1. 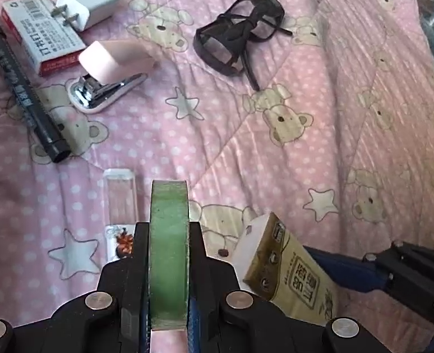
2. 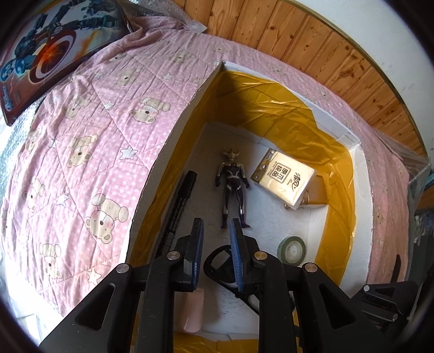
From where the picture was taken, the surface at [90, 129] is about 21.4 cm away.
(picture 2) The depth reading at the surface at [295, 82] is 38.1 cm.
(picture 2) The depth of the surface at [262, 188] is 23.9 cm.
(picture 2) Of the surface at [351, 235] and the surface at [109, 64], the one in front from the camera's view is the surface at [351, 235].
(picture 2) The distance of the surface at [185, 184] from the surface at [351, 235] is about 22.1 cm.
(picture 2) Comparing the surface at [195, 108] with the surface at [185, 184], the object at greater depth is the surface at [185, 184].
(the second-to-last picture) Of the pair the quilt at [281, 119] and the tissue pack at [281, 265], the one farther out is the quilt.
